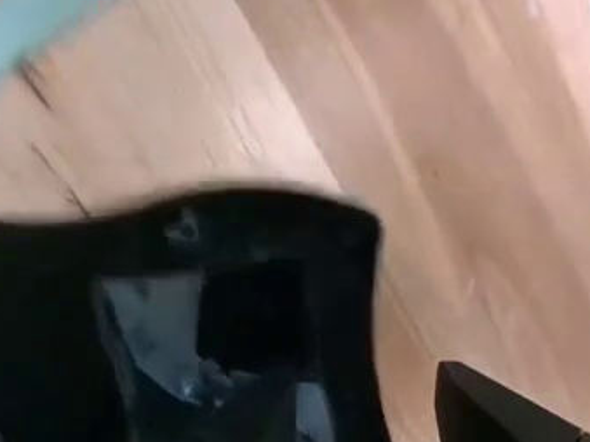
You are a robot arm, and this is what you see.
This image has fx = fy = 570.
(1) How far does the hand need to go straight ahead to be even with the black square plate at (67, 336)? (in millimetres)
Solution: Around 27 millimetres to go.
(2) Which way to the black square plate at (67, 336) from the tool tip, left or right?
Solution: Left for the black square plate at (67, 336).
